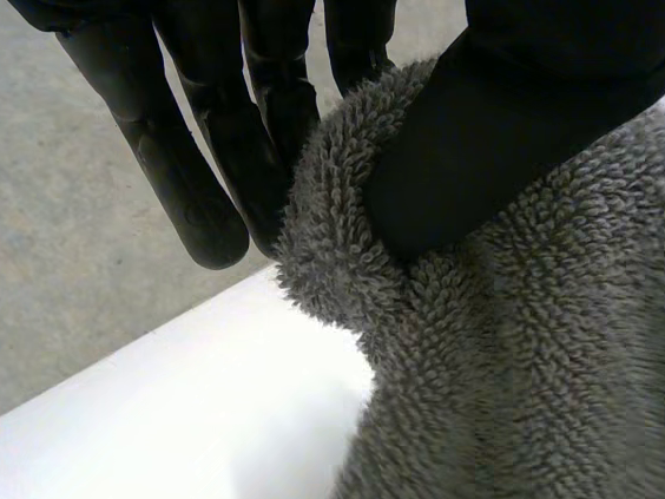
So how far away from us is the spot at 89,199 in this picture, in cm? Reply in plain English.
The depth of the spot at 89,199 is 56.6 centimetres.

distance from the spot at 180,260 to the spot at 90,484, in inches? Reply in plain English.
In the real scene, the spot at 180,260 and the spot at 90,484 are separated by 12.4 inches, point to point.

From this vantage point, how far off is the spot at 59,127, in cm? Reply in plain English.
Measured from the camera, the spot at 59,127 is 54.2 centimetres away.

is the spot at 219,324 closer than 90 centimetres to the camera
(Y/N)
Y.

